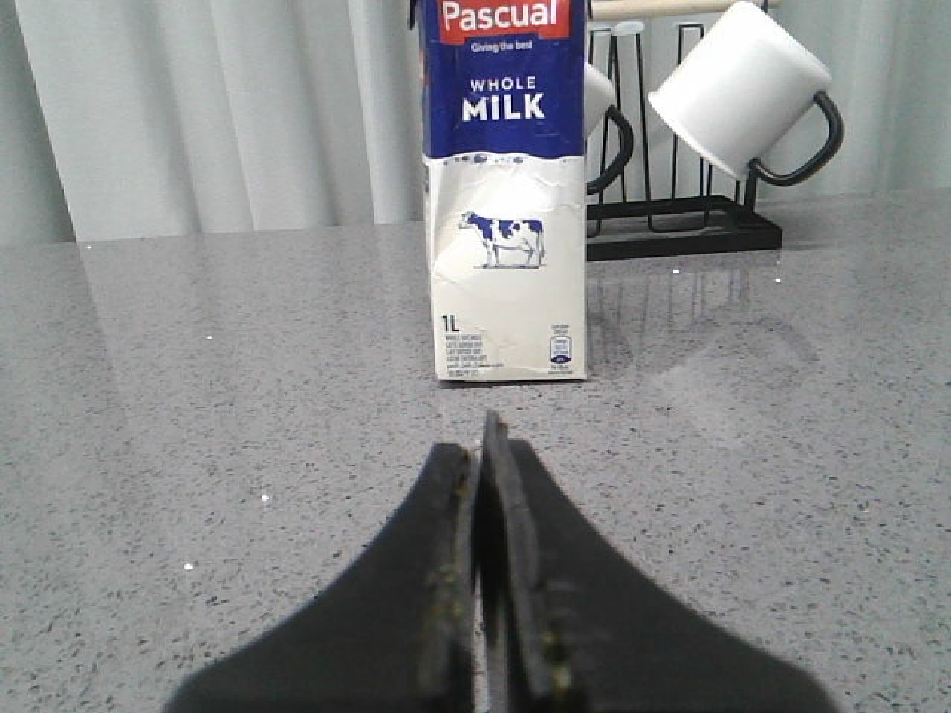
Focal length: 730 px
Nudging the cup sideways with fingers on its right side in the camera's view: toward the gripper or away from the gripper?
Toward the gripper.
Should a hand pushing the cup toward the gripper rest on its left side, camera's view?
No.
